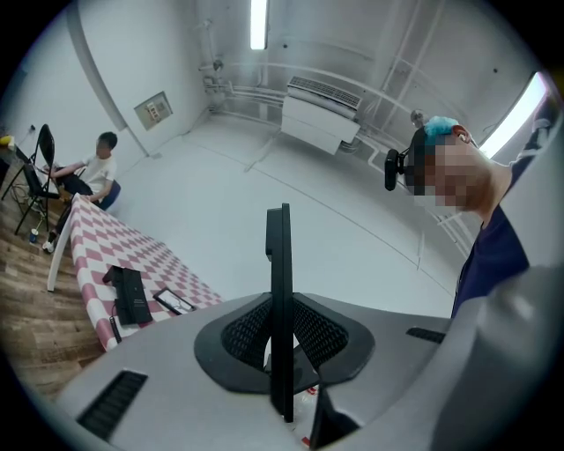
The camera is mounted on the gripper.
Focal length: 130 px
### Tell me how far it is between the spot at pixel x=340, y=275 and the spot at pixel x=331, y=214.
A) 1.15 meters B) 0.65 meters
B)

### What depth does the camera see the spot at pixel x=306, y=140 at?
A) 1.60 meters B) 0.77 meters C) 3.32 meters
A)

### How far is the spot at pixel x=298, y=106 from where the picture was taken?
A) 2.10 meters B) 1.28 meters
B)

### What's the distance from my viewpoint to the spot at pixel x=340, y=275?
A) 1.93 meters B) 5.23 meters C) 3.18 meters D) 1.17 meters
D)

